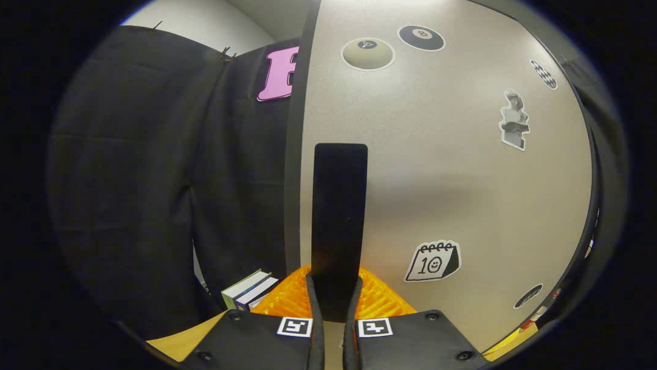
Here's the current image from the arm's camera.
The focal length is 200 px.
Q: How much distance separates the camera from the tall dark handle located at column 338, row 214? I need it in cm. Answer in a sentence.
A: The tall dark handle located at column 338, row 214 is at a depth of 10.4 centimetres.
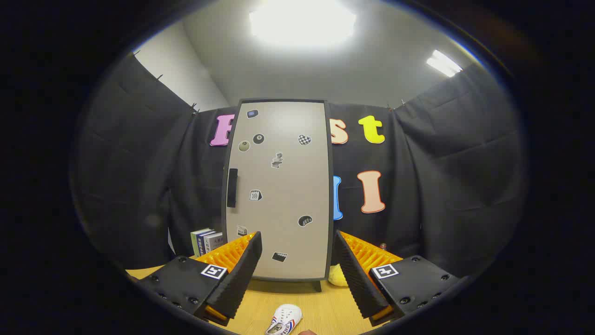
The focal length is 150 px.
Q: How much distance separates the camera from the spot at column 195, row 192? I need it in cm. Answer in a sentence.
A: The spot at column 195, row 192 is at a depth of 87.0 centimetres.
